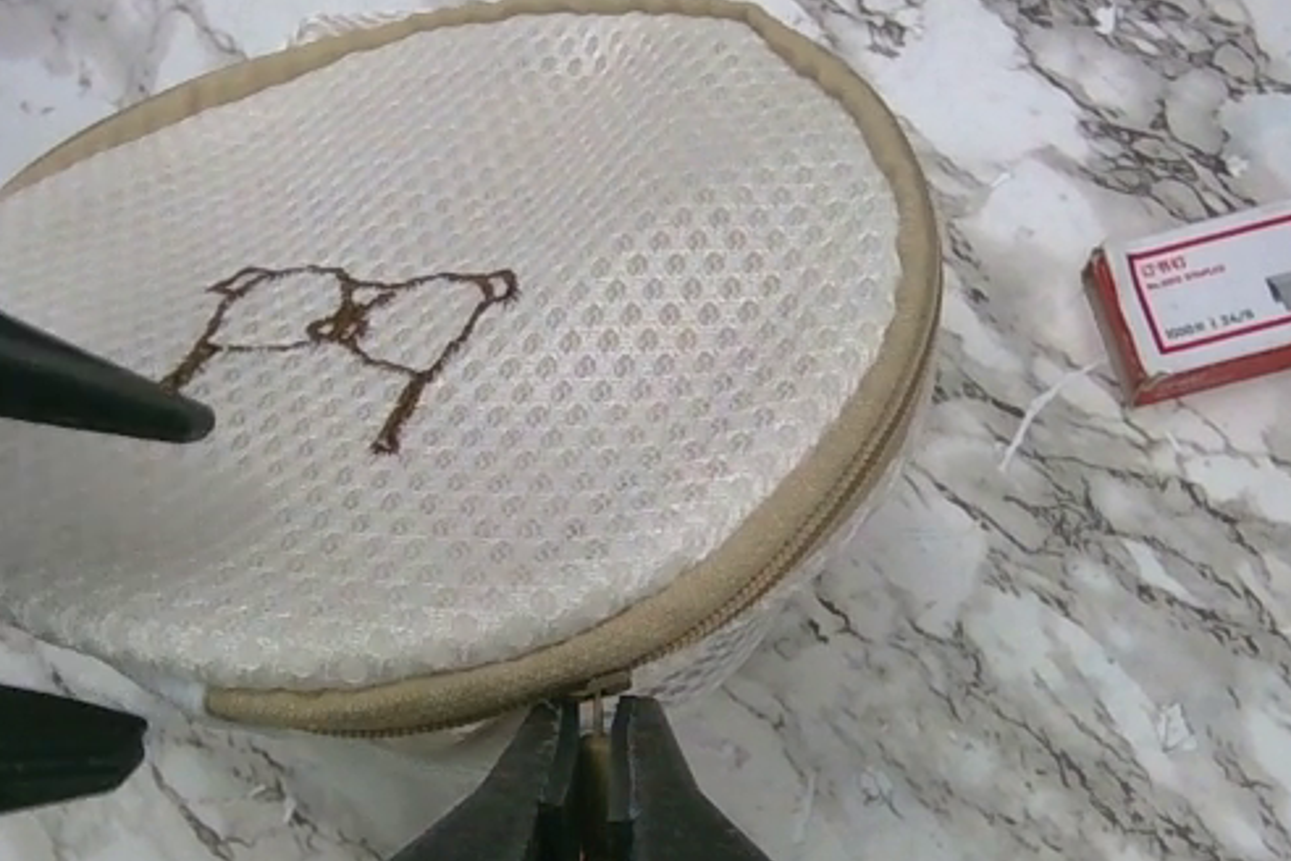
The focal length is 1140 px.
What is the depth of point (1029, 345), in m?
0.286
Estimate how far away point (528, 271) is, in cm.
17.1
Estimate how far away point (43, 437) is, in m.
0.163
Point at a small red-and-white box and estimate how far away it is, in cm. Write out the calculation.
Position in the image: (1287, 284)
Edge pixels: (1247, 212), (1286, 370)
Span in the image = √((1286 − 1247)² + (370 − 212)²) = 163 px
True span ≈ 3.9 cm
Distance from the camera = focal length × true span ÷ span in the image = 1140 × 3.9 ÷ 163 = 27.3 cm
